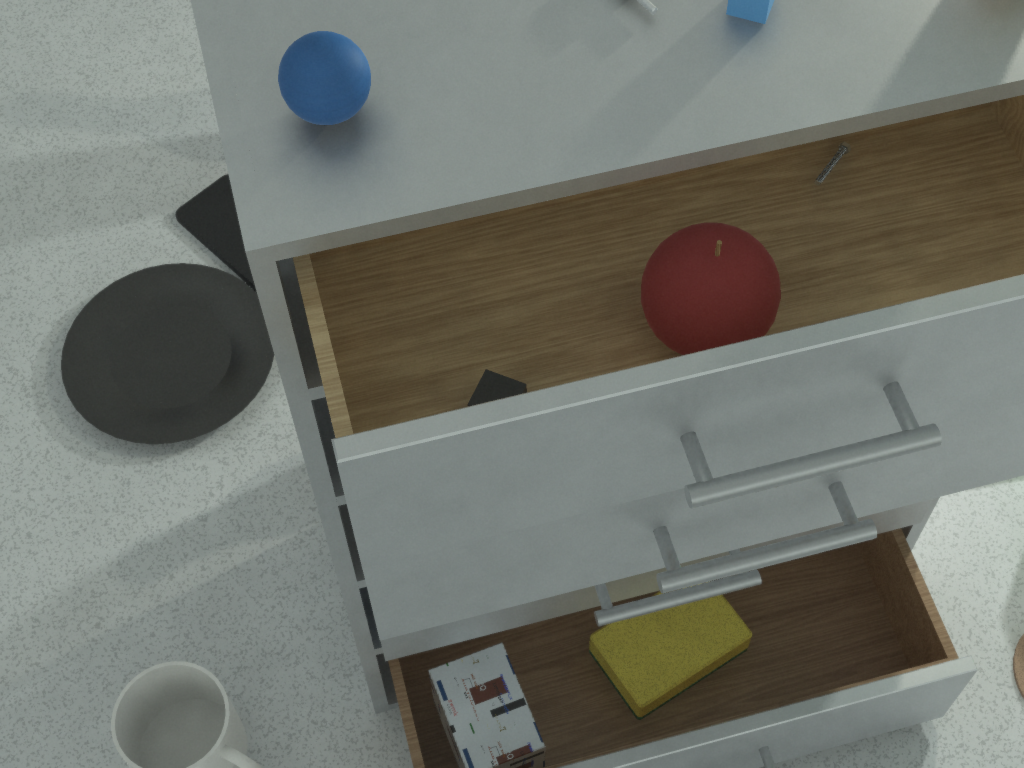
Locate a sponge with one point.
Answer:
[668,650]

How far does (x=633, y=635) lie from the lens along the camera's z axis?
1.197m

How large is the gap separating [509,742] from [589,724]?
0.346ft

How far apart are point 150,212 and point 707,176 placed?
0.800 metres

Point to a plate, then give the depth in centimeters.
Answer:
(167, 353), 139.3 centimeters

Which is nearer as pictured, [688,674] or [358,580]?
[358,580]

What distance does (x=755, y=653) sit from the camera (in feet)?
4.015

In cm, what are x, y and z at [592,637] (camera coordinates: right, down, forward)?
(6.5, 20.4, 119.7)

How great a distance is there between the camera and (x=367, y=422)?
29.92 inches

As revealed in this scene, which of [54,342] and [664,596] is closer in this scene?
[664,596]

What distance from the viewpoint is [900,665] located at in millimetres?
1217

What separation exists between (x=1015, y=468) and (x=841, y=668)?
1.290 ft

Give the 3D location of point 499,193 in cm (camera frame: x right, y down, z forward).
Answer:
(-0.6, -8.7, 67.9)

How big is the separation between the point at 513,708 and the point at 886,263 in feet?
1.602

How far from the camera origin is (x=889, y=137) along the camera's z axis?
852mm

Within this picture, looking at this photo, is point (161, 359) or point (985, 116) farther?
point (161, 359)

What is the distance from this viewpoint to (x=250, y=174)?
68.6cm

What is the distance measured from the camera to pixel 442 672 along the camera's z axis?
1140mm

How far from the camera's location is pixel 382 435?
631 millimetres
